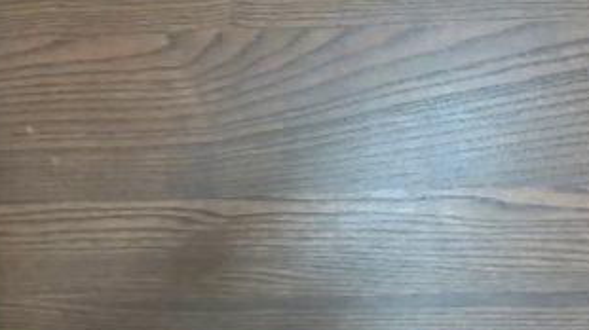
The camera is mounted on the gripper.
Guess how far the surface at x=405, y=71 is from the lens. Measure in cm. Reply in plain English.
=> From where the picture was taken, the surface at x=405, y=71 is about 44.7 cm away.
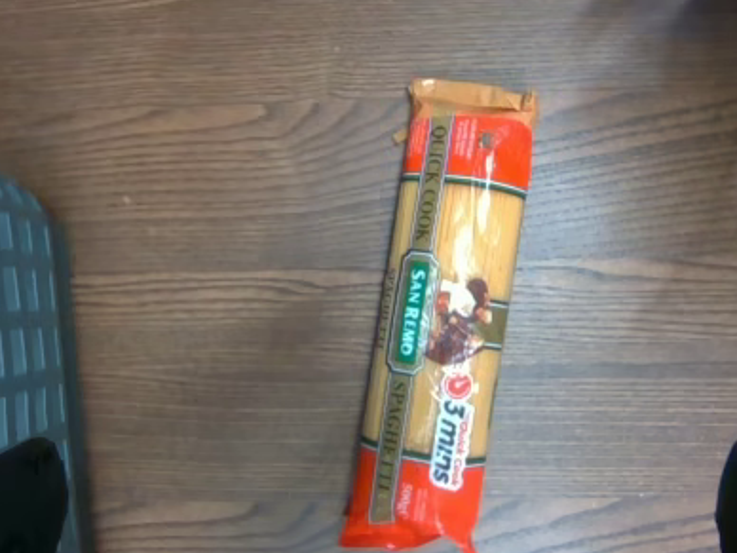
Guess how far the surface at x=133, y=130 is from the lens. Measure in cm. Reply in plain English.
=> From where the picture was taken, the surface at x=133, y=130 is about 46.0 cm away.
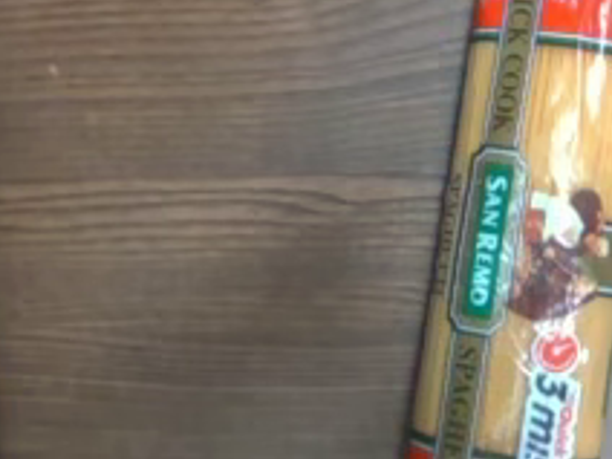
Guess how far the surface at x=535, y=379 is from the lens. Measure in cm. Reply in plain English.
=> From where the picture was taken, the surface at x=535, y=379 is about 39.1 cm away.
